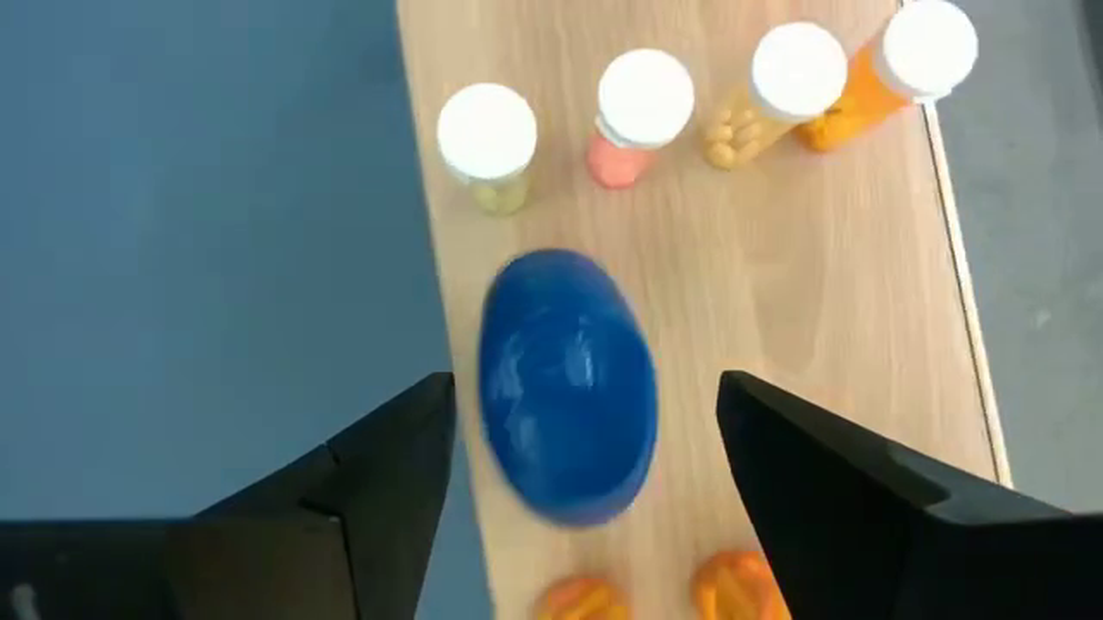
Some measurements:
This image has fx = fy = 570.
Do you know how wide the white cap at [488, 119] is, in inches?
1.0 inches.
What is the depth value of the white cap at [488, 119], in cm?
15.1 centimeters.
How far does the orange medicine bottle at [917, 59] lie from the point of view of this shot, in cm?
15.4 centimeters.
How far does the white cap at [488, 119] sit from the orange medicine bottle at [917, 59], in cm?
12.0 centimeters.
